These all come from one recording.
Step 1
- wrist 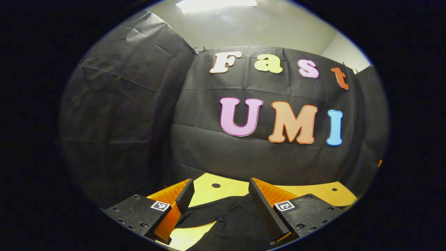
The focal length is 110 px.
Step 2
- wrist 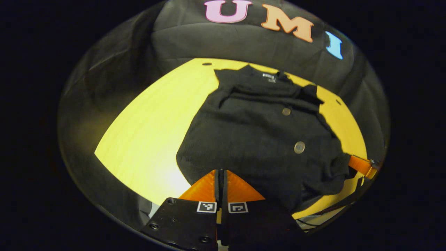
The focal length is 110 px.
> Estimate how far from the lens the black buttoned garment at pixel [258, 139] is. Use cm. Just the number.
21.4
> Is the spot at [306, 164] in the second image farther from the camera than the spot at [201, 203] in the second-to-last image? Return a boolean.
False
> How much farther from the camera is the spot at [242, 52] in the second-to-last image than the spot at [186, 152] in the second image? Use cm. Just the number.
62.6
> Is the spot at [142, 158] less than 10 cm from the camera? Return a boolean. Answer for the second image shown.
False
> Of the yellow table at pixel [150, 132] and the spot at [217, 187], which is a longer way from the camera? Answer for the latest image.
yellow table at pixel [150, 132]
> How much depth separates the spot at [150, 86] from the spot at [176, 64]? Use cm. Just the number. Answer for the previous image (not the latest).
20.0
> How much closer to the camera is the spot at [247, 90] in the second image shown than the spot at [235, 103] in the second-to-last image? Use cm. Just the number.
49.4
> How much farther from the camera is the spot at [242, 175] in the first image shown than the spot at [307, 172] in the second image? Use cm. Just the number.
55.8
